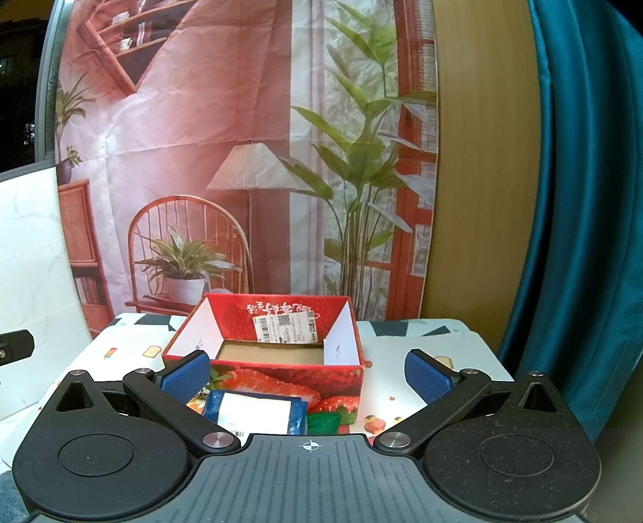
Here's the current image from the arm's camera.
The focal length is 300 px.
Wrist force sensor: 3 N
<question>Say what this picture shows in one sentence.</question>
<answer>A dark two-fingered gripper with blue pads faces an open red box and some small packets on a patterned table.</answer>
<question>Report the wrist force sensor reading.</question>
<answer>The wrist force sensor reads 3 N.</answer>
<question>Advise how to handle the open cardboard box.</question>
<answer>Grip its sides gently, without crushing.</answer>
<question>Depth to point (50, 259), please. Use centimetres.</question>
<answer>90.5 cm</answer>
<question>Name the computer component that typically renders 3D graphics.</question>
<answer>The graphics processing unit (GPU)</answer>
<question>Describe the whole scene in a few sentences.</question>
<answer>A gripper reaches toward a table with a light patterned cover, where an open cardboard box stands behind some small packets. Behind it hangs a creased backdrop printed with a pink room, a chair, a lamp and plants. A teal curtain hangs on the right, and a pale marbled surface is on the left.</answer>
